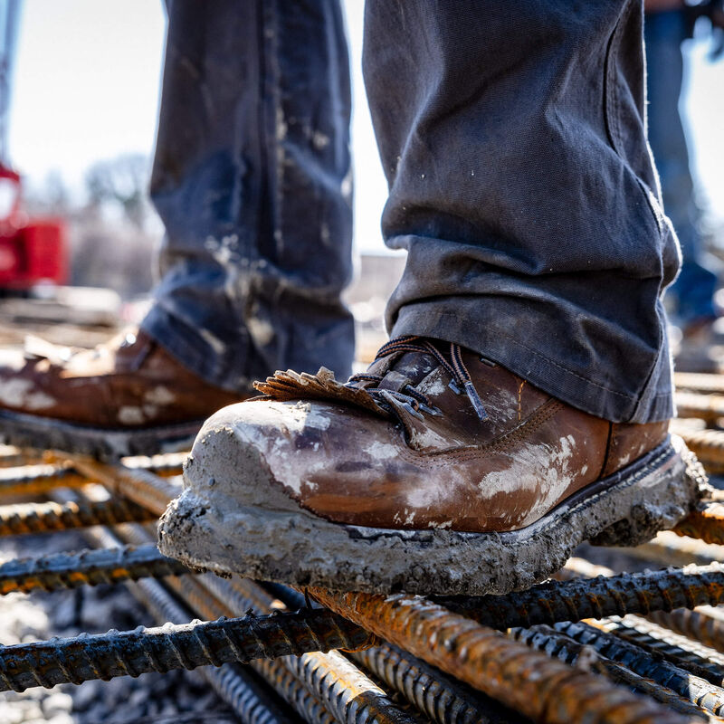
The breadth of the brown leather work boot located at (x=417, y=478) is about 13.6 centimetres.
In real life, the boot sole located at (x=408, y=557) is about 27.7 centimetres long.
The longest side of the brown leather work boot located at (x=417, y=478) is approximately 27.5 centimetres.
Measured from the camera, the rust-colored rebar located at (x=602, y=665) is 61.1 centimetres away.
